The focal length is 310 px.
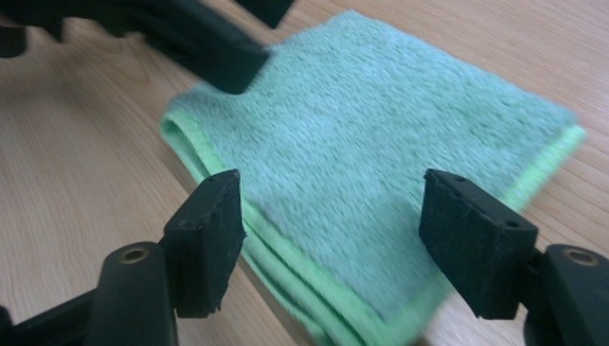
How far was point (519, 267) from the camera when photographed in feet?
0.206

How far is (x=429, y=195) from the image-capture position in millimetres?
85

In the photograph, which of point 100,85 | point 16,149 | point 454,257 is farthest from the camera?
point 100,85

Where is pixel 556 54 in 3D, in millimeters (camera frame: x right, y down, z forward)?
(139, -65, 171)

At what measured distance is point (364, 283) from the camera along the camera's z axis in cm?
8.3

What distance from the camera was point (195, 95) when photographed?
0.128 metres

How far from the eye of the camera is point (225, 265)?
0.248 feet

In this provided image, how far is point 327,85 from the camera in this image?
13.4 cm

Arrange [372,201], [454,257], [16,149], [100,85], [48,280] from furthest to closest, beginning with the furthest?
[100,85] > [16,149] > [48,280] > [372,201] > [454,257]

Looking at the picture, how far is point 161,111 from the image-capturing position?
16.7 cm

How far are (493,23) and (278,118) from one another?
15.8 centimetres

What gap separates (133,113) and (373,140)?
5.16 inches

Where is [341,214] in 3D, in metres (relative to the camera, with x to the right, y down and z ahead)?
(0.011, 0.012, 0.095)

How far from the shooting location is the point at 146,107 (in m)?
0.169

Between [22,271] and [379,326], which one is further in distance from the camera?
[22,271]

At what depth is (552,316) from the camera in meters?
0.056

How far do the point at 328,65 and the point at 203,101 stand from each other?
5.8 centimetres

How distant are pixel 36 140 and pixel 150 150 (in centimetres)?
6.4

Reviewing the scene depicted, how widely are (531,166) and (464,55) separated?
101 mm

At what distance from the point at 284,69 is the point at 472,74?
78 millimetres

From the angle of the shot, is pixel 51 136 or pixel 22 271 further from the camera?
pixel 51 136

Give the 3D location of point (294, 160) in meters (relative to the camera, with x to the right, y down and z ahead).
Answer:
(-0.003, -0.004, 0.106)

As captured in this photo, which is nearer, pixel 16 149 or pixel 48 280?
pixel 48 280
